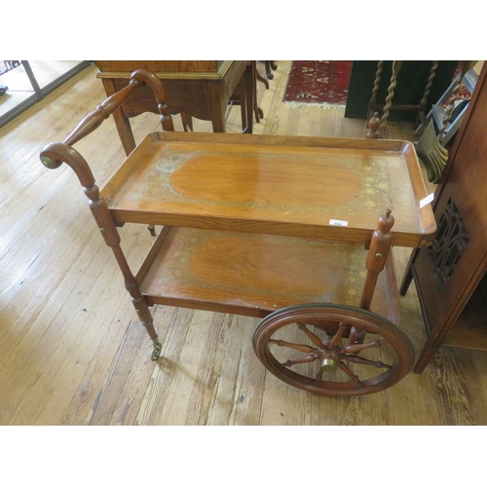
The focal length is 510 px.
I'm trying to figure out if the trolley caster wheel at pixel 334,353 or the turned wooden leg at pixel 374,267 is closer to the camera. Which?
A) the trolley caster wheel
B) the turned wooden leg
B
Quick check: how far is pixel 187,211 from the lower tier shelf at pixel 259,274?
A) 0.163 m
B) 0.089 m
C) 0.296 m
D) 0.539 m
C
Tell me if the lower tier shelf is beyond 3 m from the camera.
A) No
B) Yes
A
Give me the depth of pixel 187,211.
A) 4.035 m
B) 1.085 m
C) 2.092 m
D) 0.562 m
B
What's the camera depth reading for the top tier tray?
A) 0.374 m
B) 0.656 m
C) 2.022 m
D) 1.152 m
D
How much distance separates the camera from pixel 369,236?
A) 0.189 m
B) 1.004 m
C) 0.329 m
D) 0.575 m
B
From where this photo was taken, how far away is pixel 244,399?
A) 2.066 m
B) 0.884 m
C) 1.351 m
C
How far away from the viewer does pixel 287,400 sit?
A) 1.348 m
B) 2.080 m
A
